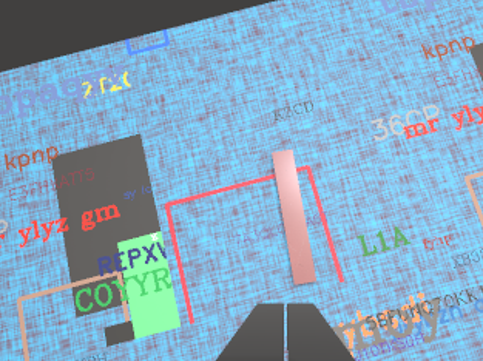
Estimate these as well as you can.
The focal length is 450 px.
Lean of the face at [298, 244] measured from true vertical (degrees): 90
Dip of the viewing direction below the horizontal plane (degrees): 74
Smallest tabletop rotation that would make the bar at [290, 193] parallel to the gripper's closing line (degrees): 80
